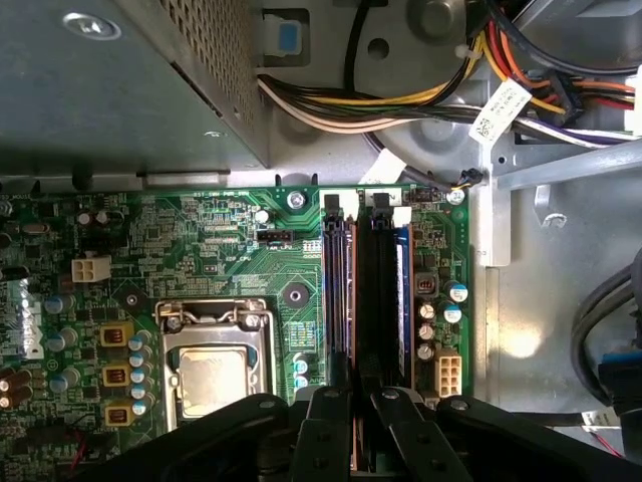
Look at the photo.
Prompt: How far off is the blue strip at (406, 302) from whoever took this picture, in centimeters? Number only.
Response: 15.1

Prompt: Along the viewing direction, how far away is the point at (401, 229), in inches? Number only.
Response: 6.0

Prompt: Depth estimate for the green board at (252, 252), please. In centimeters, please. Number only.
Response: 18.0

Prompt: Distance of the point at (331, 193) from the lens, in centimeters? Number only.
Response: 16.9

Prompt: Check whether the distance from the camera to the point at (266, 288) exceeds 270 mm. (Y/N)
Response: N.

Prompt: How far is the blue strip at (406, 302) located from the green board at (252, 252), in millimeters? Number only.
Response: 73

